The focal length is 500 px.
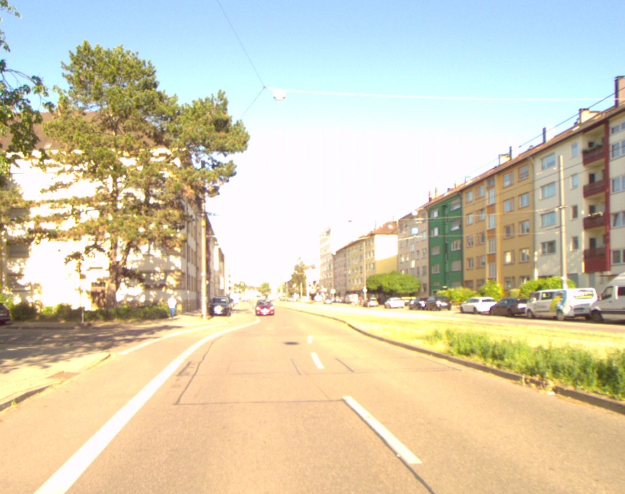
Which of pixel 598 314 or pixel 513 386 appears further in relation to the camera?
pixel 598 314

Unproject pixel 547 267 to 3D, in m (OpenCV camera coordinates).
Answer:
(21.98, 2.32, 52.43)

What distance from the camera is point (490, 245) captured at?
6349 cm

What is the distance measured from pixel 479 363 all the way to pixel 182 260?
1492 inches

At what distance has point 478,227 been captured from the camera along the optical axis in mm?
67216

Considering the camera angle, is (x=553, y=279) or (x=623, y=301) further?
(x=553, y=279)

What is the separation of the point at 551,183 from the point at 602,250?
9926 millimetres

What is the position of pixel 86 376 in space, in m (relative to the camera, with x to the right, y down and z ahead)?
(-4.96, 2.81, 10.11)

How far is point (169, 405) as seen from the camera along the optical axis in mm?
7429

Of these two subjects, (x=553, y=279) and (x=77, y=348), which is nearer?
(x=77, y=348)

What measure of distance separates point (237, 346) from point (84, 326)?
46.3 feet

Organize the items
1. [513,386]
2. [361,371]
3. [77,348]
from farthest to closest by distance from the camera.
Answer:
[77,348] → [361,371] → [513,386]

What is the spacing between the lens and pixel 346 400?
7.80 metres

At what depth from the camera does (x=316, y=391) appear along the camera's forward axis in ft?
28.1

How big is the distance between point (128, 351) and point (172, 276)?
30.8m

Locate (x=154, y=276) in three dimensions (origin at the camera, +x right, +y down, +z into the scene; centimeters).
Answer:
(-1488, 273, 4483)

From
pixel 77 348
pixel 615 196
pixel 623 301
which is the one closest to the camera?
pixel 77 348

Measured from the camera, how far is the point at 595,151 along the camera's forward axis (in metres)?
46.7

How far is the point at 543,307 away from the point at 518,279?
22.4 metres

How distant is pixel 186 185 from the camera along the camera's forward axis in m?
35.3

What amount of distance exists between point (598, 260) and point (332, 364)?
4077 cm

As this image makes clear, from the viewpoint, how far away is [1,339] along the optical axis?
20.0 metres

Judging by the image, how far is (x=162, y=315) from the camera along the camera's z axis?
34.0 m
